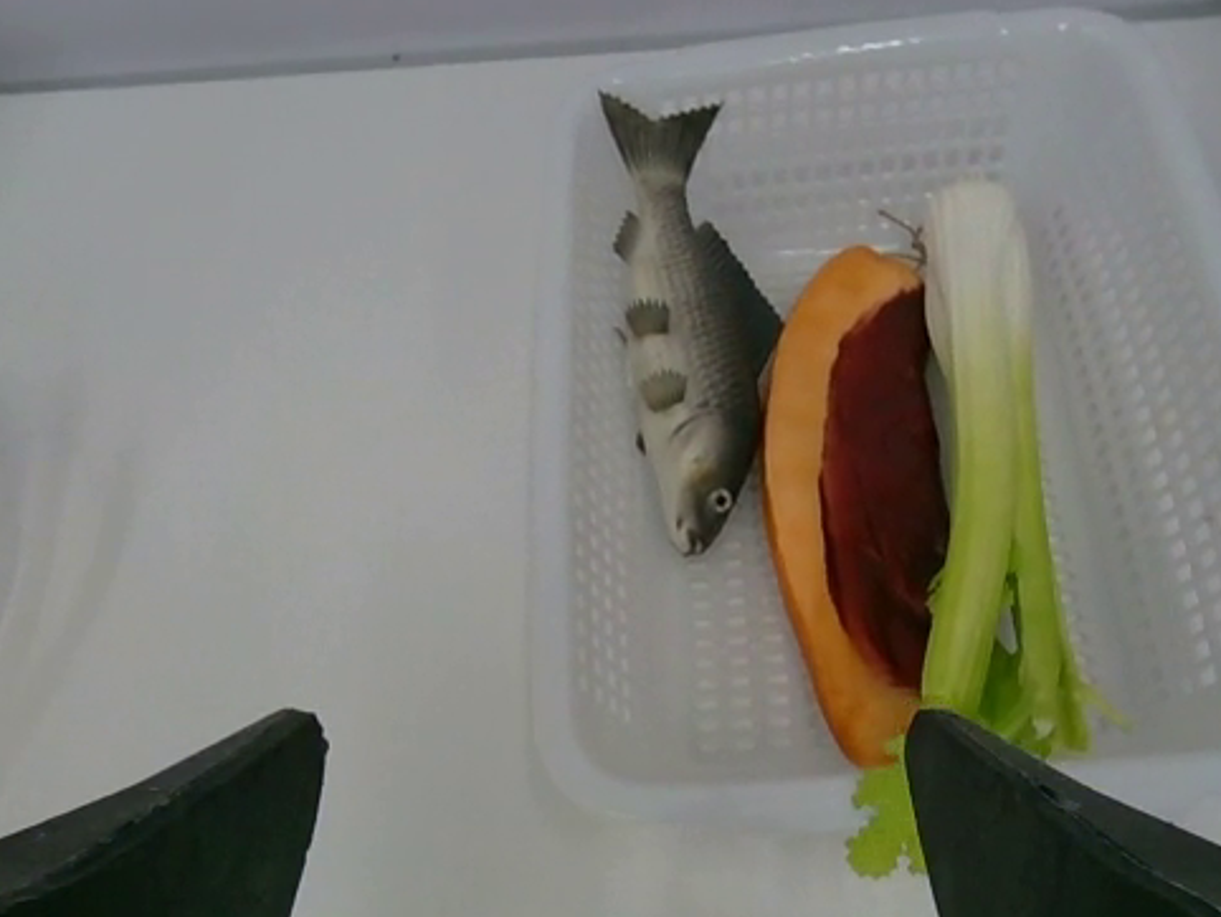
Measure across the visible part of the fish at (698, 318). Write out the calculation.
True span ≈ 20.2 cm
Opposite edges: (684, 109), (713, 542)
Apparent span = √((713 - 684)² + (542 - 109)²) = 434 px
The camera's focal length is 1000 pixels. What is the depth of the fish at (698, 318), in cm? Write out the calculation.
Depth = focal length × true span / apparent span = 1000 × 20.2 / 434 = 46.5 cm
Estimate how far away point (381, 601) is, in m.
0.475
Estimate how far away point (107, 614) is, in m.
0.492
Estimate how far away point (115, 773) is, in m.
0.456
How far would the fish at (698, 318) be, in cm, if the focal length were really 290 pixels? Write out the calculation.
Depth = focal length × true span / apparent span = 290 × 20.2 / 434 = 13.5 cm
